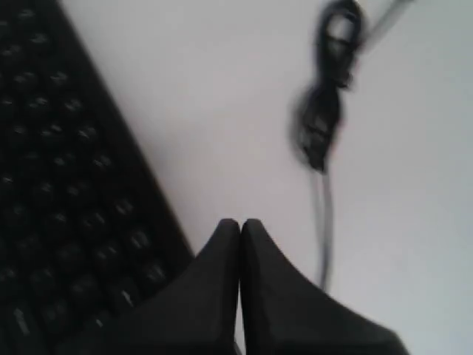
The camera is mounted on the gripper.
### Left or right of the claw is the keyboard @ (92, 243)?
Left, judging by the image.

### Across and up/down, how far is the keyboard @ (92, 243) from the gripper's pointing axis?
Move 7.9 centimeters left and 3.8 centimeters down.

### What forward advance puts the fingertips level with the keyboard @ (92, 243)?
7.3 centimeters or so.

